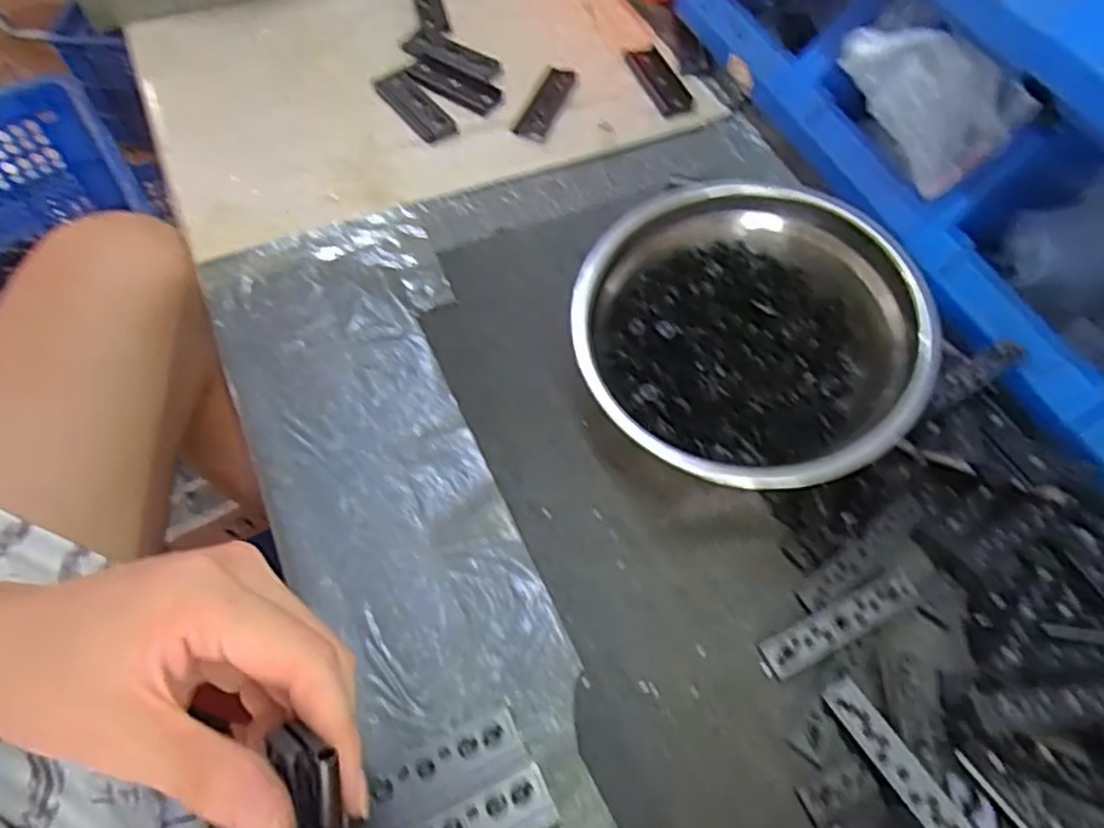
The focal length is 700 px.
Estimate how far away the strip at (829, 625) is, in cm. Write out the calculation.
Edge pixels: (763, 667), (914, 583)
Actual size ≈ 9.1 cm
Apparent size = sqrt((914 - 763)^2 + (667 - 583)^2) = 173 px
Distance = focal length * actual size / apparent size = 700 * 9.1 / 173 = 36.8 cm
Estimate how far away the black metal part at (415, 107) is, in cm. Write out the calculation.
Edge pixels: (384, 76), (446, 138)
Actual size ≈ 7.0 cm
Apparent size = sqrt((446 - 384)^2 + (138 - 76)^2) = 88 px
Distance = focal length * actual size / apparent size = 700 * 7.0 / 88 = 55.7 cm
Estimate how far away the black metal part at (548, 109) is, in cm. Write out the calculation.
Edge pixels: (566, 69), (527, 139)
Actual size ≈ 6.6 cm
Apparent size = sqrt((566 - 527)^2 + (139 - 69)^2) = 80 px
Distance = focal length * actual size / apparent size = 700 * 6.6 / 80 = 57.8 cm
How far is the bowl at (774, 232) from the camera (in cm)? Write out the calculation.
Edge pixels: (570, 335), (943, 335)
Actual size ≈ 21.9 cm
Apparent size = 943 - 570 = 373 px
Distance = focal length * actual size / apparent size = 700 * 21.9 / 373 = 41.1 cm
